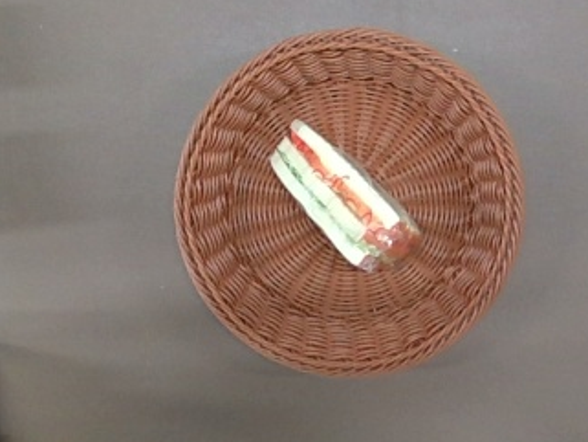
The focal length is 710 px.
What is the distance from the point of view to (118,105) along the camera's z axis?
2.039ft

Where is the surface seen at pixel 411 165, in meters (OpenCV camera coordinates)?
(0.100, -0.047, 0.600)

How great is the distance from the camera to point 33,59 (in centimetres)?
62.0

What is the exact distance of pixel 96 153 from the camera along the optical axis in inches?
24.75

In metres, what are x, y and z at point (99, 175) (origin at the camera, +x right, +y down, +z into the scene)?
(-0.166, -0.039, 0.631)

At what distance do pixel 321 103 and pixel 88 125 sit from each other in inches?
7.89

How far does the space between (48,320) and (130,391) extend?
97mm

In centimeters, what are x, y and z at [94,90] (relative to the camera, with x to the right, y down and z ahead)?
(-16.8, -11.0, 62.1)

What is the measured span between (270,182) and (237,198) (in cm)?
3.1

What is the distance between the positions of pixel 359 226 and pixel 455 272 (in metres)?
0.103

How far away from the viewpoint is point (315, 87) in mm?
592

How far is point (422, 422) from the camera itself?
640 mm

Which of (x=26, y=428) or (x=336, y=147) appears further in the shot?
(x=26, y=428)

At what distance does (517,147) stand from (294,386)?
0.952 ft

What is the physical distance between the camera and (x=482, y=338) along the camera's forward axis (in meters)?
0.627

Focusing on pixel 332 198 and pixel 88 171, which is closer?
pixel 332 198

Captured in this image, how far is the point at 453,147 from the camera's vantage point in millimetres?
587

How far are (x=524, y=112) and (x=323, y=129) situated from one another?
0.175 meters

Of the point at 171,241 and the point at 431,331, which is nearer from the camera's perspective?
the point at 431,331

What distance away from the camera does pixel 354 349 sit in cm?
58.5

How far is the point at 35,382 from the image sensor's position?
659mm
